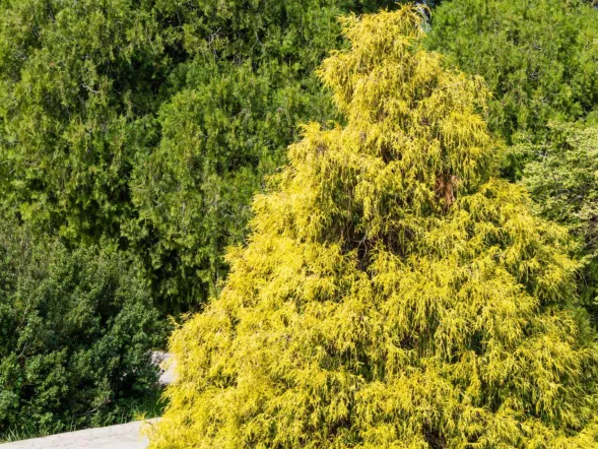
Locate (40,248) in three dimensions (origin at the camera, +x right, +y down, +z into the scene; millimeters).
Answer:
(-2581, 238, 8959)

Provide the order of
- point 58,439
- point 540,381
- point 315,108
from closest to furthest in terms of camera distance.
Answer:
point 540,381 → point 58,439 → point 315,108

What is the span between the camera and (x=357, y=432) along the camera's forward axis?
5.64 m

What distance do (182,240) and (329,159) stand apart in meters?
6.13

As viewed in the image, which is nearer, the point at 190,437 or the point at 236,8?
the point at 190,437

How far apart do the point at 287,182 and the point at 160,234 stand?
18.8ft

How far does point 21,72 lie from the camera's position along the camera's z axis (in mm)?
12431

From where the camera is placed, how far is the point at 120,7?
1237 centimetres

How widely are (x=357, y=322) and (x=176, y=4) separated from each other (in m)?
8.15

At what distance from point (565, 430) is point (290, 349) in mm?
1758

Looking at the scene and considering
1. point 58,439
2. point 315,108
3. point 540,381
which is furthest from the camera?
point 315,108

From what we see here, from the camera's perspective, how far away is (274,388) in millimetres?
5756

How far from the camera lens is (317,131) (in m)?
6.05

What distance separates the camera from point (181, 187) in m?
11.8

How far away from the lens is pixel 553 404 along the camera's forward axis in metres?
5.59

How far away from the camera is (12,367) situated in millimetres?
7271

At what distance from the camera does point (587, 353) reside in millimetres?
5864

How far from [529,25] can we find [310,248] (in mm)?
7104

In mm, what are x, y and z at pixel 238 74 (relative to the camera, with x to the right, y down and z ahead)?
(-823, -2019, 12210)

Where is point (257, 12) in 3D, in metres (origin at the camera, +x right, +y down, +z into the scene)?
(-0.58, -2.93, 12.55)

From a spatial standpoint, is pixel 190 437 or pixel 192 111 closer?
pixel 190 437

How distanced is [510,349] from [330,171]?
5.21 feet

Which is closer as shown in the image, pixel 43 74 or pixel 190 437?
pixel 190 437
